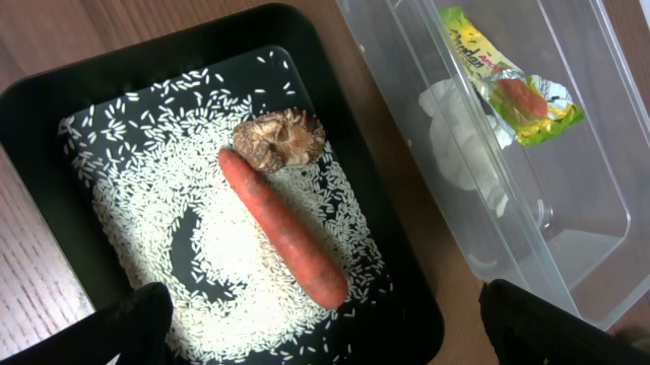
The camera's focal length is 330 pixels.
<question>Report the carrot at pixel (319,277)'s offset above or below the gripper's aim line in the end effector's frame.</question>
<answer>down: 3.3 in</answer>
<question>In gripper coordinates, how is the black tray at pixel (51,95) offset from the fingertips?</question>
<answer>left: 6.3 in; up: 1.4 in; forward: 4.7 in</answer>
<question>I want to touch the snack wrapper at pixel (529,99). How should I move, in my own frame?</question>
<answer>right: 5.6 in; up: 0.9 in; forward: 6.4 in</answer>
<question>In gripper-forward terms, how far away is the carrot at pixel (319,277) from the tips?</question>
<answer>4.0 in</answer>
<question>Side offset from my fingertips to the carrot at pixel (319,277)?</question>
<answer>left: 0.2 in</answer>
